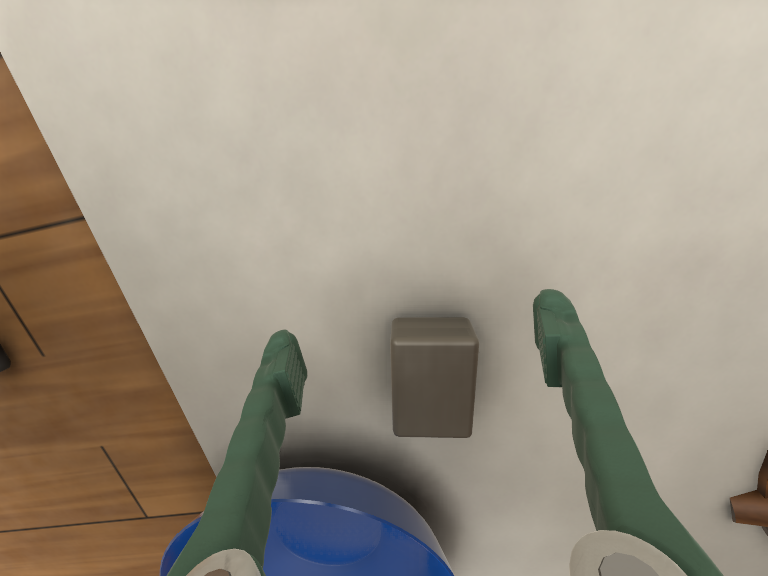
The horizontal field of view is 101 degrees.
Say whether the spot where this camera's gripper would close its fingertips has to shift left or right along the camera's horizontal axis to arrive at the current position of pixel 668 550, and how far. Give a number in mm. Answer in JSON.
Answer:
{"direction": "right", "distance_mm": 35}

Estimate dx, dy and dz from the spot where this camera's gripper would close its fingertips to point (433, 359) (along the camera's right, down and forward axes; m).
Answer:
(0.024, 0.030, 0.075)

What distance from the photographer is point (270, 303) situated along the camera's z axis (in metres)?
0.290

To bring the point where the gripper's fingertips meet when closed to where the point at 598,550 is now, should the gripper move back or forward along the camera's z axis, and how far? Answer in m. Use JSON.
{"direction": "back", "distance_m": 0.118}

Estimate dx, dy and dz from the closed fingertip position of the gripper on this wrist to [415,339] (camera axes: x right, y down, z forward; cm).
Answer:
(0.9, 1.4, 7.3)

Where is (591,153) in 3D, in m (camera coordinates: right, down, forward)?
(0.153, -0.099, 0.234)

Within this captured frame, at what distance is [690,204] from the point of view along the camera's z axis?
0.242 m

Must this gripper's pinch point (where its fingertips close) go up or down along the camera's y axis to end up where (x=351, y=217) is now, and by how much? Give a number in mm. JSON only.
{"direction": "up", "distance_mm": 84}

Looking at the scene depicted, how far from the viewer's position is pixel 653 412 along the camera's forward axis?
0.308 meters

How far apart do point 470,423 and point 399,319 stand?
0.349 feet

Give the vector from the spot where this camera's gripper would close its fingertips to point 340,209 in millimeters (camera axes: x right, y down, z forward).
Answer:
(-51, -90, 84)

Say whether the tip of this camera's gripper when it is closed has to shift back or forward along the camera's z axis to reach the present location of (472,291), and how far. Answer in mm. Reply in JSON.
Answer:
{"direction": "forward", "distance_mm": 102}

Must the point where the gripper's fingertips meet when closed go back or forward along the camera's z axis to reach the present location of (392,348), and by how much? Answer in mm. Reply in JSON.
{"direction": "forward", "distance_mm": 76}

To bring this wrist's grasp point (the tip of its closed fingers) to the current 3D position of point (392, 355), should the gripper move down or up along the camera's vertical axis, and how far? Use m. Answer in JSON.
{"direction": "down", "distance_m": 0.027}

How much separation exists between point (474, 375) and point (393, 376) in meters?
0.065

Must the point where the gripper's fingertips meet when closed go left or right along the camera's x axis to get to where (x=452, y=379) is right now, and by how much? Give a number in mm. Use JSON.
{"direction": "right", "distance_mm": 40}

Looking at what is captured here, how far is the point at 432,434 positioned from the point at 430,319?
3.92 inches

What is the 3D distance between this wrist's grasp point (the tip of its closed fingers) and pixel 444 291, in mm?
112

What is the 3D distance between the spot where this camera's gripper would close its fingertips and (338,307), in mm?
128

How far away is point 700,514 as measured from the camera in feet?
1.147
